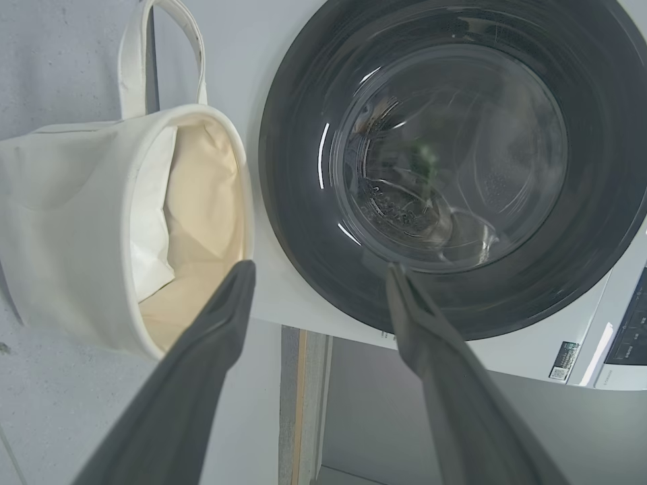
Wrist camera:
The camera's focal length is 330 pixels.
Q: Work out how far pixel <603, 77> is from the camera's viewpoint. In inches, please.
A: Around 13.7 inches
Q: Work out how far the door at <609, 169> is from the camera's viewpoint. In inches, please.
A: Around 14.6 inches
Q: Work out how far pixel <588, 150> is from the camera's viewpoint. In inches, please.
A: Around 14.9 inches
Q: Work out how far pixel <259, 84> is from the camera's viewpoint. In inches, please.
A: Around 16.5 inches
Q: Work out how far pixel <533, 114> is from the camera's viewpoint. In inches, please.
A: Around 15.5 inches
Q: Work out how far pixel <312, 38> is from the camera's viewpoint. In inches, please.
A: Around 14.7 inches
